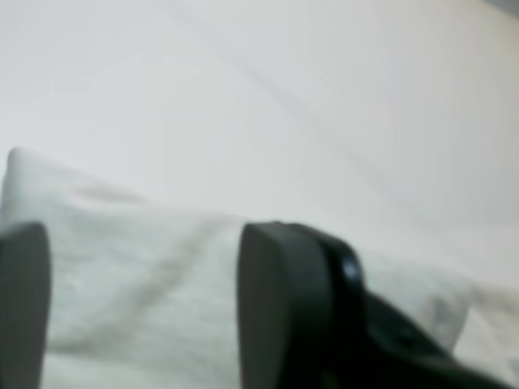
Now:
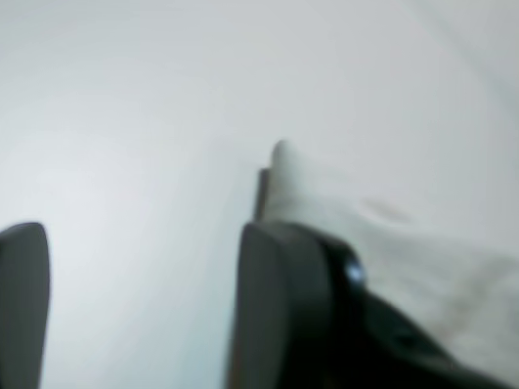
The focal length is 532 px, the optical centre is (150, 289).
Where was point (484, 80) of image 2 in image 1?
[229, 59]
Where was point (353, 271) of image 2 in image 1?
on the gripper
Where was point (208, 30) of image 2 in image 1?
out of view
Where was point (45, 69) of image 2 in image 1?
out of view
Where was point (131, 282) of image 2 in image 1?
out of view
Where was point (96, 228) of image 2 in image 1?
out of view
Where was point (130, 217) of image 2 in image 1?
out of view
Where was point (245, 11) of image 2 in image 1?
out of view
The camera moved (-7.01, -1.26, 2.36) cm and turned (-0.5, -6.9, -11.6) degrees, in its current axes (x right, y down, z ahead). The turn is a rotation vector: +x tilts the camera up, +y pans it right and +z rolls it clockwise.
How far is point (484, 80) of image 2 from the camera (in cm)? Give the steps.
In image 1: (229, 59)
Lens distortion: small
Without the rotation = (229, 59) rotated by (0.5, 6.9, 11.6) degrees = (343, 74)
Parallax in x = 343 - 484 = -141 px
Pixels from centre = 343 - 150 = 193 px
Depth = (focal length * move right - pixels from centre * move ahead) / parallax = (532 * (-7.01) - 193 * 2.36) / (-141) = (-3729.32 - 455.48) / (-141) = -4184.8 / (-141) = 29.7 cm
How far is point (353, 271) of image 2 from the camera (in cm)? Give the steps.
In image 1: it moves with the camera, so can't triangulate
Estimated depth: about 8.4 cm
